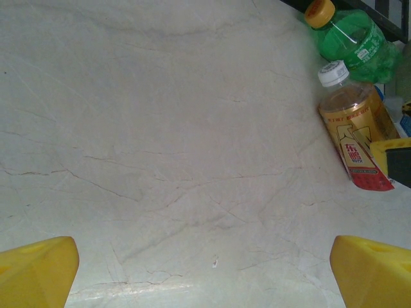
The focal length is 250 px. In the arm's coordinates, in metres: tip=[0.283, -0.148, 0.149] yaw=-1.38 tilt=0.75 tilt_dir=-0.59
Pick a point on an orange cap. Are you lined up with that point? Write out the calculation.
Orange cap: pixel (319, 13)
Going straight down, the gripper lands at: (114, 206)
Error right in the picture ≈ 0.209 m
Error up in the picture ≈ 0.203 m
Picture right, in the arm's axes = (cos(yaw), sin(yaw)) = (cos(-1.38), sin(-1.38)) = (0.190, -0.982)
Picture up, in the arm's axes = (-sin(yaw), cos(yaw)) = (0.982, 0.190)
Move = error right × picture right + error up × picture up = 0.209 × (0.190, -0.982) + 0.203 × (0.982, 0.190) = (0.239, -0.167) m
New position = tip + move = (0.283, -0.148) + (0.239, -0.167) = (0.522, -0.315) m
Length of the move = √(0.239² + (-0.167)²) = 0.292 m
Lined up (within 0.02 m)? 0.292 ≥ 0.02, so no
